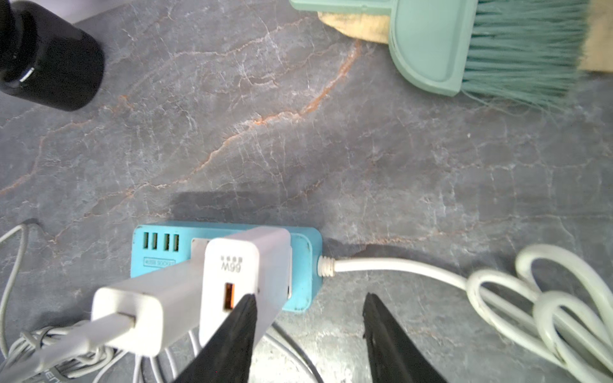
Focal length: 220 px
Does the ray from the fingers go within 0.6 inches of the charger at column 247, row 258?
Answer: no
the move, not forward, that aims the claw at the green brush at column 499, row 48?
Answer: right: 4.7 inches, up: 4.0 inches
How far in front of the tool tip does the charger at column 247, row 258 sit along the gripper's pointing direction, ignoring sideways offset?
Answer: 0.4 inches
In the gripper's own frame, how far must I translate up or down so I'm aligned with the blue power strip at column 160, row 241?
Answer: down: 1.0 inches
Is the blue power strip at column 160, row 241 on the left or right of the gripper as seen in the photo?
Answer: left
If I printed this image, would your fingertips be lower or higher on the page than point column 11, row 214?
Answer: lower
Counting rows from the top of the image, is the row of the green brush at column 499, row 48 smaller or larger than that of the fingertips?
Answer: smaller
